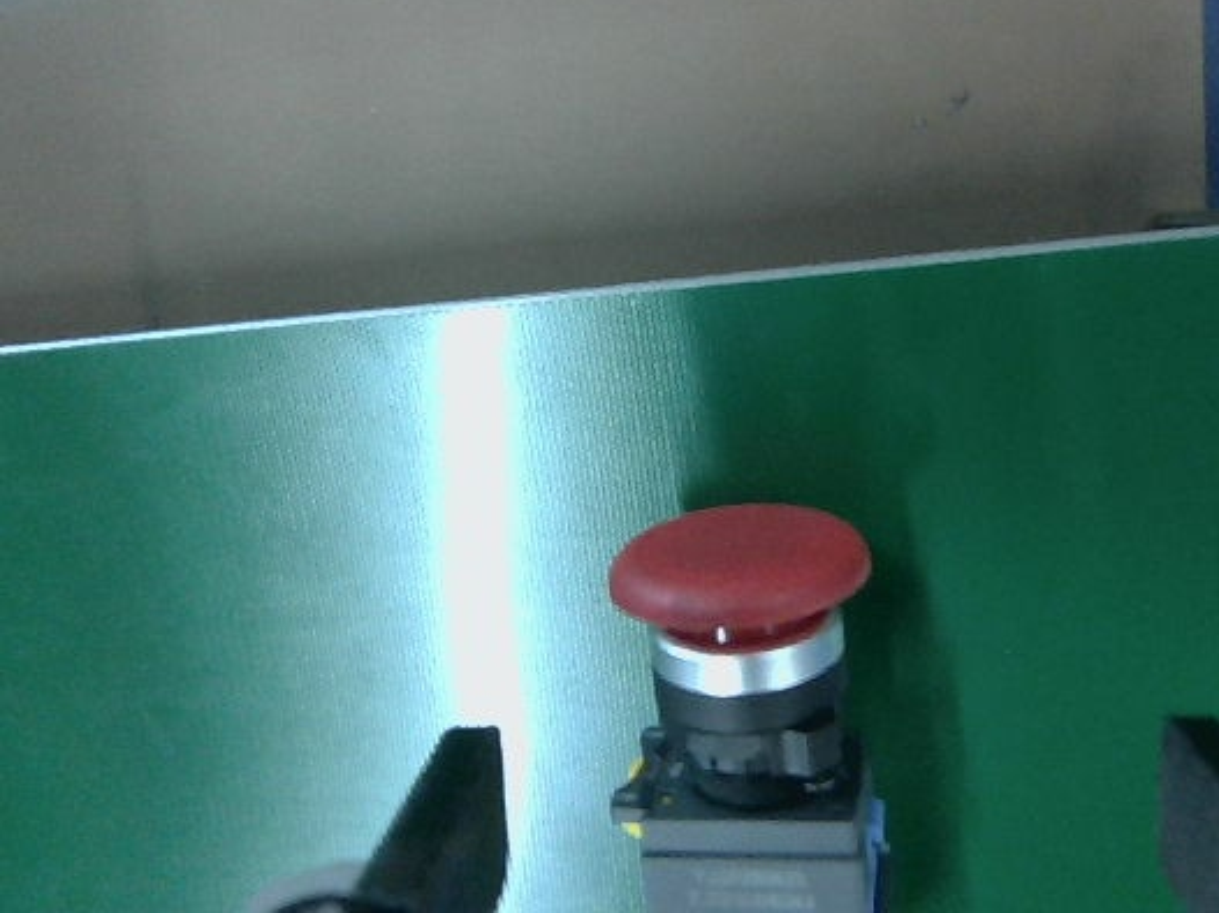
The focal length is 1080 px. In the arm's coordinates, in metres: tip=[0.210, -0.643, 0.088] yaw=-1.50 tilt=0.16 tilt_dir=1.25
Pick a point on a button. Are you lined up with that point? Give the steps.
Button: pixel (745, 659)
Going straight down, the gripper lands at: (826, 741)
Offset right in the picture ≈ -0.011 m
Offset up in the picture ≈ 0.014 m
Picture right, in the arm's axes = (cos(yaw), sin(yaw)) = (cos(-1.50), sin(-1.50)) = (0.071, -0.997)
Picture up, in the arm's axes = (-sin(yaw), cos(yaw)) = (0.997, 0.071)
Move = offset right * picture right + offset up * picture up = -0.011 * (0.071, -0.997) + 0.014 * (0.997, 0.071) = (0.013, 0.012) m
Goal = tip + move = (0.210, -0.643) + (0.013, 0.012) = (0.223, -0.631) m
Length of the move = sqrt(0.013^2 + 0.012^2) = 0.018 m
Lined up (within 0.02 m)? 0.018 < 0.02, so yes
